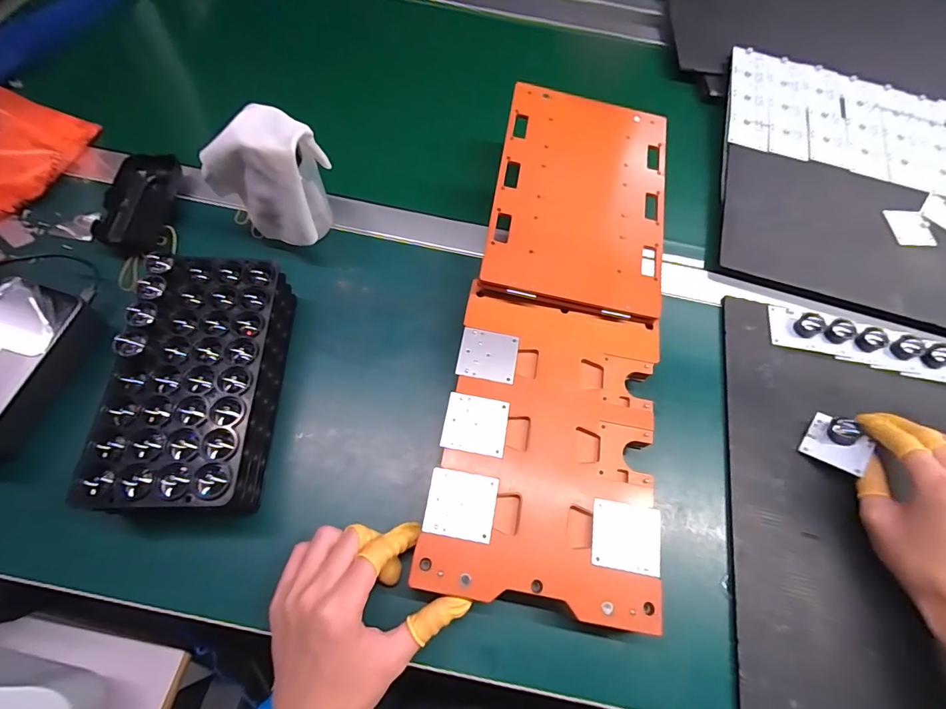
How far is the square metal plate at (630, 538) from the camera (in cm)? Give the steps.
Endpoints: (626, 503), (626, 571)
Real size: about 4.8 cm
Size in pixels = 571 - 503 = 68 px
Focal length: about 440 px
Depth = focal length * real size / size in pixels = 440 * 4.8 / 68 = 31.1 cm
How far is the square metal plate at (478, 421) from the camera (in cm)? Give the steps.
Endpoints: (444, 419), (506, 430)
Real size: about 4.8 cm
Size in pixels = sqrt((506 - 444)^2 + (430 - 419)^2) = 63 px
Depth = focal length * real size / size in pixels = 440 * 4.8 / 63 = 33.5 cm
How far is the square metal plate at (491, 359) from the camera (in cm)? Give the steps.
Endpoints: (459, 350), (516, 360)
Real size: about 4.8 cm
Size in pixels = sqrt((516 - 459)^2 + (360 - 350)^2) = 58 px
Depth = focal length * real size / size in pixels = 440 * 4.8 / 58 = 36.4 cm
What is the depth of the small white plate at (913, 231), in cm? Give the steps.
Endpoints: (882, 212), (936, 245)
Real size: about 7.2 cm
Size in pixels = sqrt((936 - 882)^2 + (245 - 212)^2) = 63 px
Depth = focal length * real size / size in pixels = 440 * 7.2 / 63 = 50.3 cm
